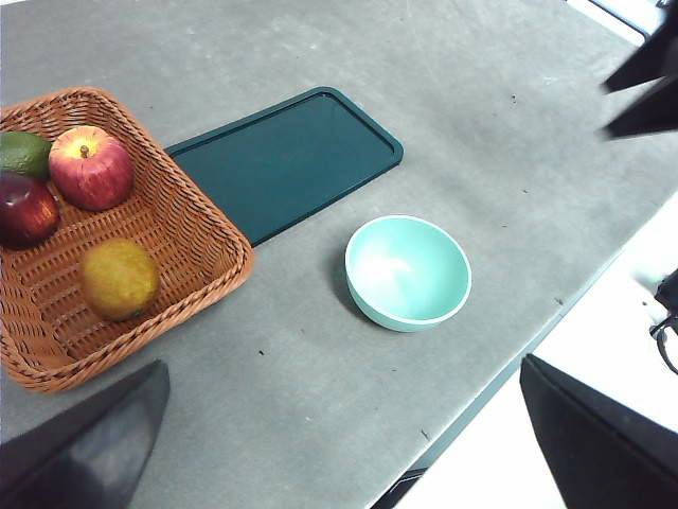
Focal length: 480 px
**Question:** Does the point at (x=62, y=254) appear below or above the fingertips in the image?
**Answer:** The point at (x=62, y=254) appears above the fingertips in the image.

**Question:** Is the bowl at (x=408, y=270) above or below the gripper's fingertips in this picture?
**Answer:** In the picture, the bowl at (x=408, y=270) is above the gripper's fingertips.

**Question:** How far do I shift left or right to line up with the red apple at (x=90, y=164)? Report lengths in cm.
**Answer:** 22.7 cm to the left.

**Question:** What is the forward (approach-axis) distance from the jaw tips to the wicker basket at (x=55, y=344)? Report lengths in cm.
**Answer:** Still 23.7 cm.

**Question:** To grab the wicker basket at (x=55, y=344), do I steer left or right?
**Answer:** My answer: left.

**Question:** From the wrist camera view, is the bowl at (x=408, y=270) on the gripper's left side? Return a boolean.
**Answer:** False

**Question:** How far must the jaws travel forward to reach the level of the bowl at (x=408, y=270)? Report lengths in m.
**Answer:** Roughly 0.370 m.

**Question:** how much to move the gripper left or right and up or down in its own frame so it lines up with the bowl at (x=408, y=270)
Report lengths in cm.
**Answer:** You'd move 6.4 cm to the right and 12.4 cm down.

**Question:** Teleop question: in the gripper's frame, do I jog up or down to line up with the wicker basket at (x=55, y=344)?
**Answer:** Go down.

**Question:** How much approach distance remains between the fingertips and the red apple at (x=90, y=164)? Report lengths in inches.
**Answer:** Approximately 12.7 in.

